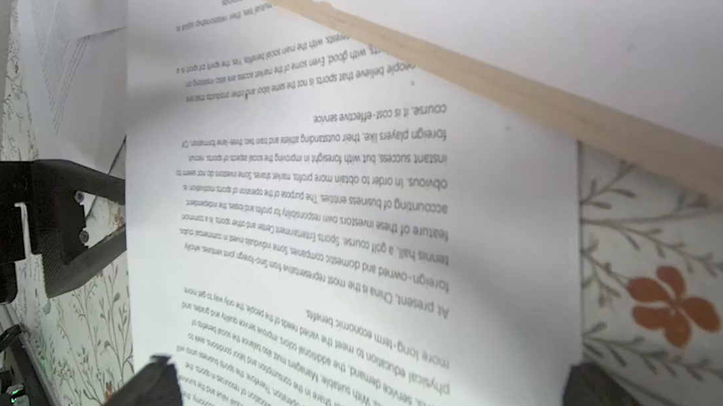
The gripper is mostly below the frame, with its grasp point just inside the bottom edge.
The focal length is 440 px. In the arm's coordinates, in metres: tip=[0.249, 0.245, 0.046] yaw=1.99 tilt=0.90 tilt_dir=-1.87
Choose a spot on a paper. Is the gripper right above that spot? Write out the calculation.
Paper: at (353, 256)
Going straight down, the gripper lands at: (452, 346)
Error right in the image ≈ -0.036 m
Error up in the image ≈ 0.018 m
Image right, in the arm's axes = (cos(yaw), sin(yaw)) = (cos(1.99), sin(1.99)) = (-0.407, 0.913)
Image up, in the arm's axes = (-sin(yaw), cos(yaw)) = (-0.913, -0.407)
Move = error right * image right + error up * image up = -0.036 * (-0.407, 0.913) + 0.018 * (-0.913, -0.407) = (-0.002, -0.040) m
Goal = tip + move = (0.249, 0.245) + (-0.002, -0.040) = (0.247, 0.205) m
Length of the move = sqrt((-0.002)^2 + (-0.040)^2) = 0.040 m
Lined up (within 0.02 m)? 0.040 >= 0.02, so no
